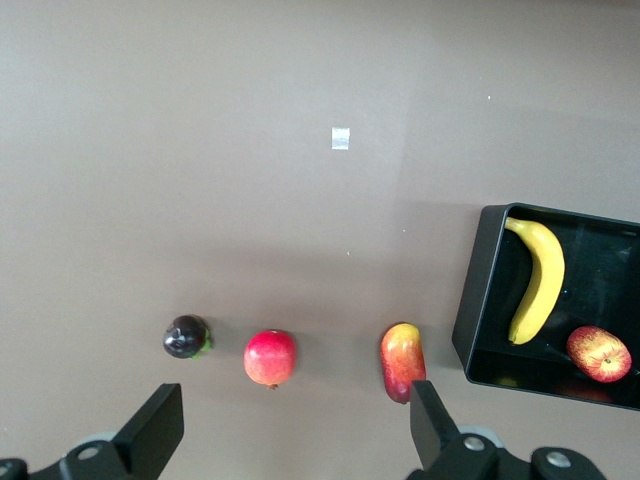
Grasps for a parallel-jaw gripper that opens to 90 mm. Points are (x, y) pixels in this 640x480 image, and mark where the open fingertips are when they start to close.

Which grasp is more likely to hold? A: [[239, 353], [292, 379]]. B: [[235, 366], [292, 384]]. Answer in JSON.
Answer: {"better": "A", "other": "slips"}

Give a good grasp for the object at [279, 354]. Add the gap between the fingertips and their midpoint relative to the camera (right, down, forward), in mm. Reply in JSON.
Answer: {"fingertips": [[242, 346], [299, 366]], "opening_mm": 90, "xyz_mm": [-78, 168, 580]}

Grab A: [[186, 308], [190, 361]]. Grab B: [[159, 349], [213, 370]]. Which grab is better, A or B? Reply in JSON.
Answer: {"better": "A", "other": "slips"}

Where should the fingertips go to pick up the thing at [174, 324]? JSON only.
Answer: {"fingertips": [[168, 318], [208, 353]]}

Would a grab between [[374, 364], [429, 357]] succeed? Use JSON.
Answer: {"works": true}

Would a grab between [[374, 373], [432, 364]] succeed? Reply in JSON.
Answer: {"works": true}

